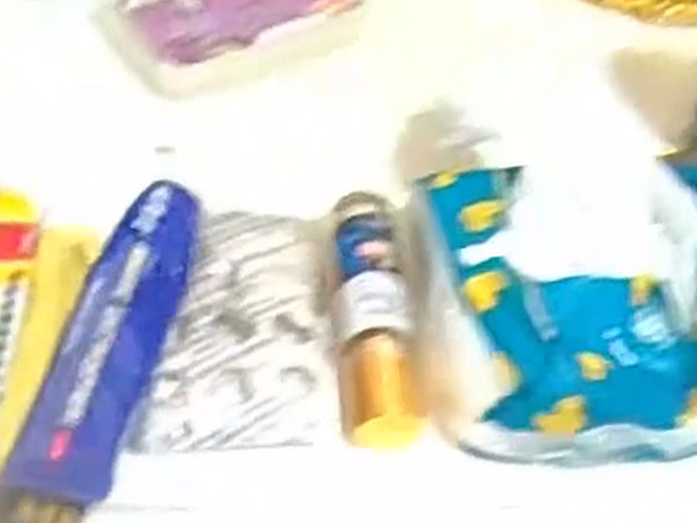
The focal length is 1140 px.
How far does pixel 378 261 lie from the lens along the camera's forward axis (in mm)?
336

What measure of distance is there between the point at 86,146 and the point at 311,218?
0.080m

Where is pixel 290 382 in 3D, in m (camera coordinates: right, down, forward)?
(-0.017, 0.034, 0.320)

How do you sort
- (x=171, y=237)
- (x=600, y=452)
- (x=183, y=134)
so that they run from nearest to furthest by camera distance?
(x=600, y=452)
(x=171, y=237)
(x=183, y=134)

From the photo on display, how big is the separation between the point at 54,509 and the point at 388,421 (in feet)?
0.293

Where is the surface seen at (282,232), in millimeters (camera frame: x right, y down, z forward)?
(-21, -9, 363)

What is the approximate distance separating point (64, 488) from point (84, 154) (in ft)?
0.429

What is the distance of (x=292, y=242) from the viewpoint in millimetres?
362

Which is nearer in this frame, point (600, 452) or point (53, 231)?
point (600, 452)

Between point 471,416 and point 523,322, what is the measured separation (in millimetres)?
29

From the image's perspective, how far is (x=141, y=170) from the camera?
372 mm

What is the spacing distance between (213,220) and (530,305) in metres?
0.110

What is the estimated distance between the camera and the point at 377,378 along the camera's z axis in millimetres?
311

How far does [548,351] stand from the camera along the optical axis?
29.5cm

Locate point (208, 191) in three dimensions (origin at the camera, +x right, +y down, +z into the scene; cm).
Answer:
(-4.5, -2.3, 36.9)

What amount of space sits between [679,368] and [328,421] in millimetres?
99

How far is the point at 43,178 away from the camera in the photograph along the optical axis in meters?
0.365

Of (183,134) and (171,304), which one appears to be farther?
(183,134)

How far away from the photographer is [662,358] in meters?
0.318

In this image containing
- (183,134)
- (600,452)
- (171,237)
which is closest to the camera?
(600,452)

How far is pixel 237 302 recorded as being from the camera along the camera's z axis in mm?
335

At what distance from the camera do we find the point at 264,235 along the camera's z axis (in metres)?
0.360

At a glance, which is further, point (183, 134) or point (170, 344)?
point (183, 134)
